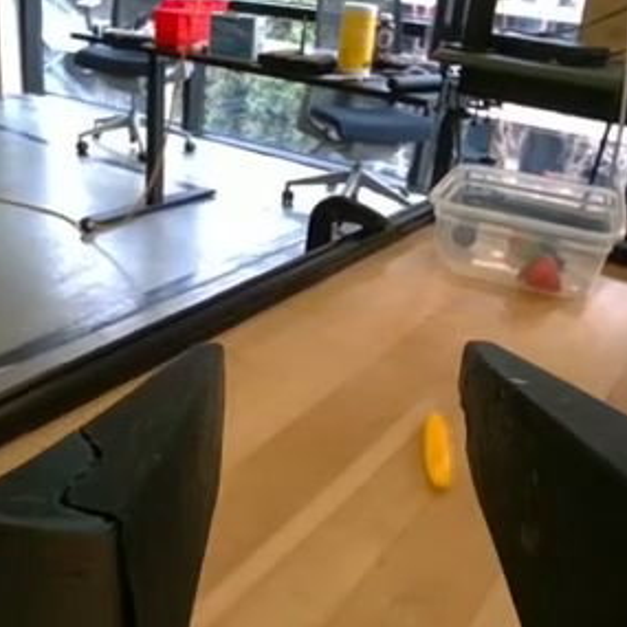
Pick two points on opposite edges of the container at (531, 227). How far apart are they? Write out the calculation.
Physical size ≈ 14.5 cm
Edges: (437, 215), (612, 247)
Apparent size = √((612 - 437)² + (247 - 215)²) = 178 px
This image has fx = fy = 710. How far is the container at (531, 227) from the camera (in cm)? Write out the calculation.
Depth = focal length × physical size / apparent size = 710 × 14.5 / 178 = 57.8 cm
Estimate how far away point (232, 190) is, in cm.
362.4
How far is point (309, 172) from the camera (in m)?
3.912
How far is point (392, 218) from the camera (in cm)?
73.1
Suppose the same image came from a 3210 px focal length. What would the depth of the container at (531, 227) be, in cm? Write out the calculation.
Depth = focal length × physical size / apparent size = 3210 × 14.5 / 178 = 261.5 cm
